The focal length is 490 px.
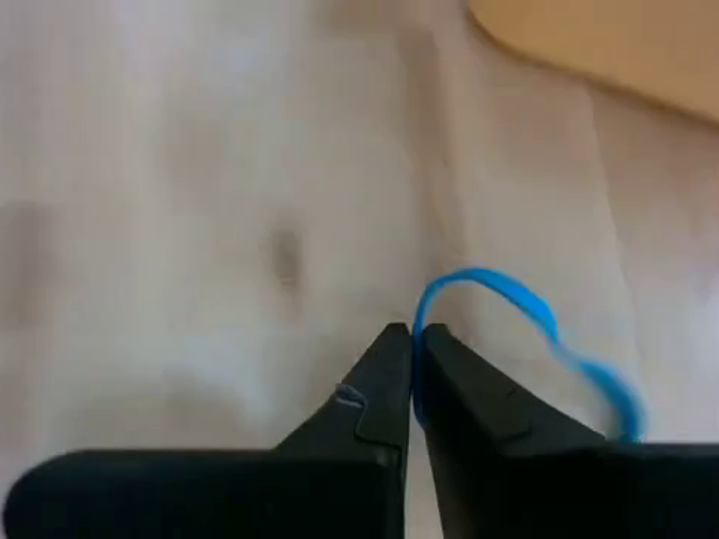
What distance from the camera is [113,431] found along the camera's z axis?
0.387 feet

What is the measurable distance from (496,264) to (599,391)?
0.043 meters

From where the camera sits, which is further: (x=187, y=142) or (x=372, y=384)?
(x=187, y=142)

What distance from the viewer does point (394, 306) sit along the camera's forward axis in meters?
0.128

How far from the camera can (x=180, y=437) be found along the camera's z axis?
119mm

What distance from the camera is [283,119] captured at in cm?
13.6

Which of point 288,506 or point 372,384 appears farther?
point 372,384

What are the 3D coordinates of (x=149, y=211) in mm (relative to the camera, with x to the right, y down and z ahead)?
(-55, -15, 129)

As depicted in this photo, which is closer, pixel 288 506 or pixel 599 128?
pixel 288 506

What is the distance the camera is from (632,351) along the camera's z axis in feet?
0.427

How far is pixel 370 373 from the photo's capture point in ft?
0.261

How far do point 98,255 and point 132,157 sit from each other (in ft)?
0.090

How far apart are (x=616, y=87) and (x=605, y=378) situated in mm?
86

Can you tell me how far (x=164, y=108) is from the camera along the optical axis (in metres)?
0.134

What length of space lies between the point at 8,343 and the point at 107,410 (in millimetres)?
29

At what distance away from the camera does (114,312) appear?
0.123 metres

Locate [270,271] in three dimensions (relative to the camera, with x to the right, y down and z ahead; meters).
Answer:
(-0.023, 0.001, 0.128)
